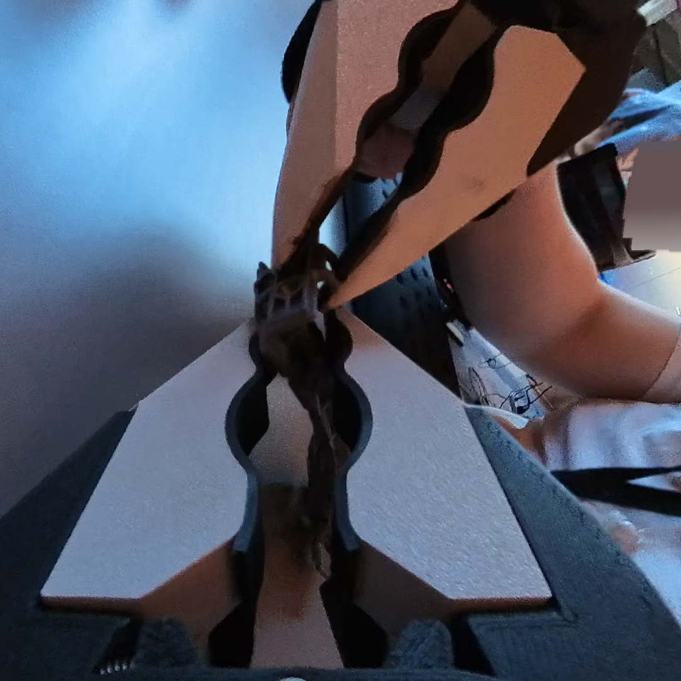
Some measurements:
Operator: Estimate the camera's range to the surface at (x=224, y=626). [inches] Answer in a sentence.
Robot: The camera is separated from the surface at (x=224, y=626) by 5.3 inches.
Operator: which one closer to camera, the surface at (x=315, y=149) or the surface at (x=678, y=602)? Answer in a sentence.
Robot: For the surface at (x=315, y=149) versus the surface at (x=678, y=602), closer to the camera is the surface at (x=315, y=149).
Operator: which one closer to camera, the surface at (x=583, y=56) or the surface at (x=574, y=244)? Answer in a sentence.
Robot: In the comparison between the surface at (x=583, y=56) and the surface at (x=574, y=244), the closer to the camera is the surface at (x=583, y=56).
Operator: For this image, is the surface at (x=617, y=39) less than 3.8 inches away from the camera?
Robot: Nope.
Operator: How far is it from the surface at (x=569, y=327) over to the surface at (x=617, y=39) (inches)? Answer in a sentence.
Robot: The distance of the surface at (x=569, y=327) from the surface at (x=617, y=39) is about 9.5 inches.
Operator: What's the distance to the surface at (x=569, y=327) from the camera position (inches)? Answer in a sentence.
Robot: Seen from the camera, the surface at (x=569, y=327) lies at a depth of 14.4 inches.
